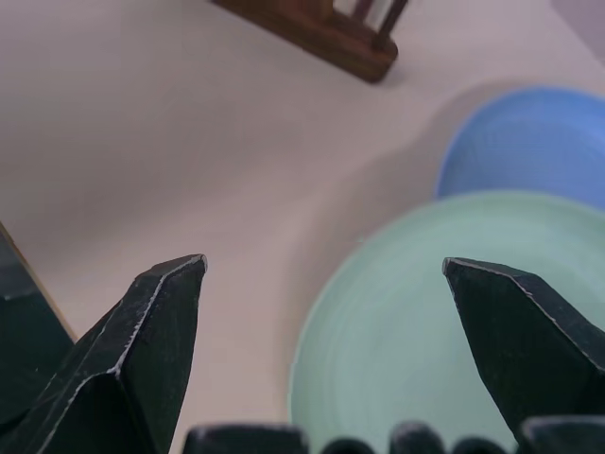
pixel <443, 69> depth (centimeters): 25.3
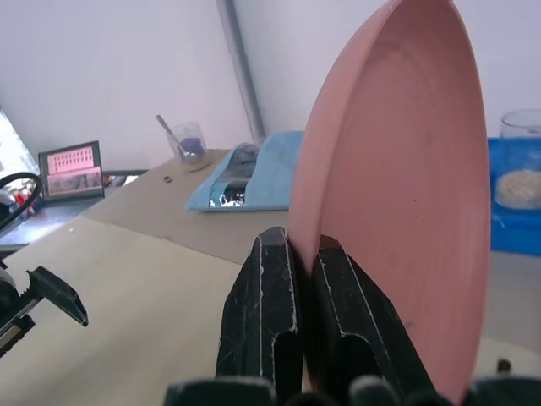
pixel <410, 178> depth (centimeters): 15.7
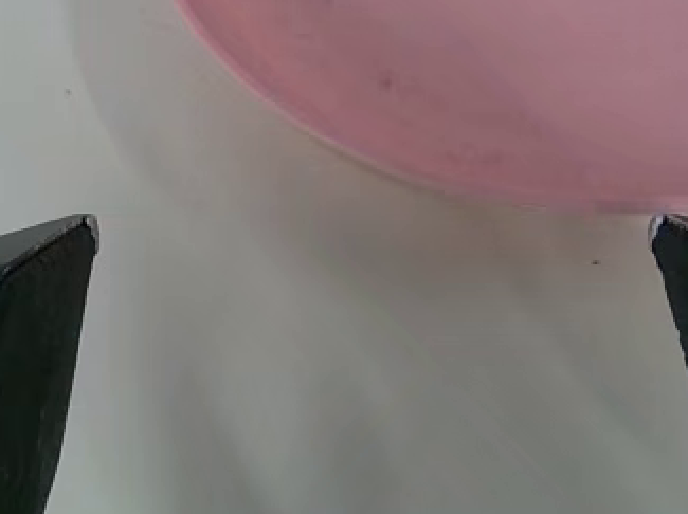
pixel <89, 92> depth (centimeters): 18.8
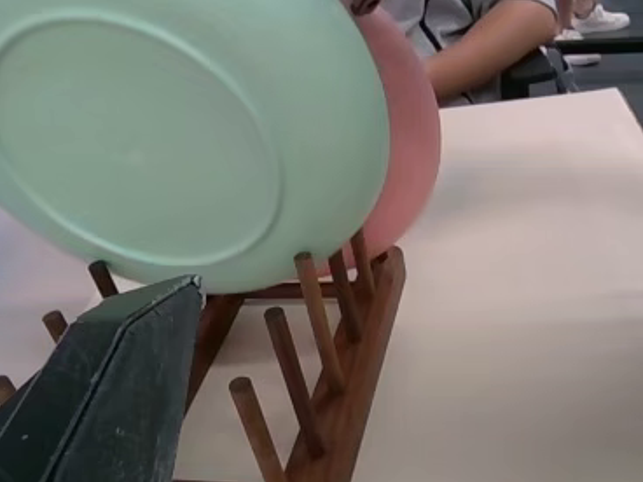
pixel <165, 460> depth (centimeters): 8.5
